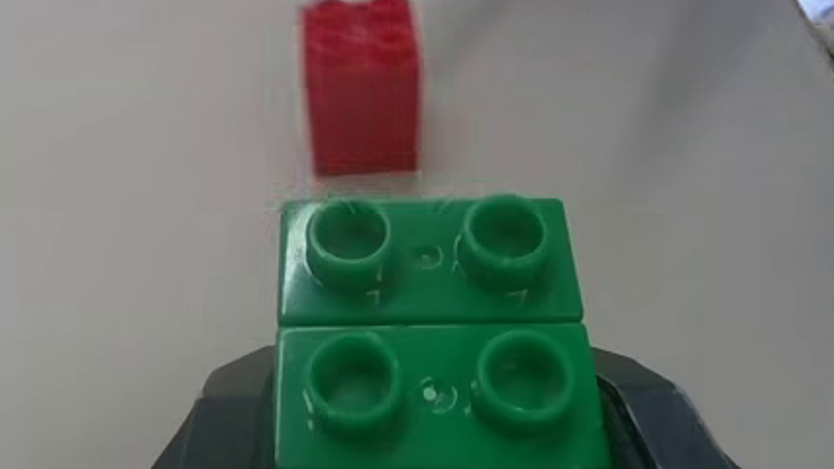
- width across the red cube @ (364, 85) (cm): 3.0
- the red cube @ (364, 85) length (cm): 4.9
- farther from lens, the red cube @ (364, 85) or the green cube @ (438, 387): red cube
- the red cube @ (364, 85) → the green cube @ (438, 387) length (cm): 14.8
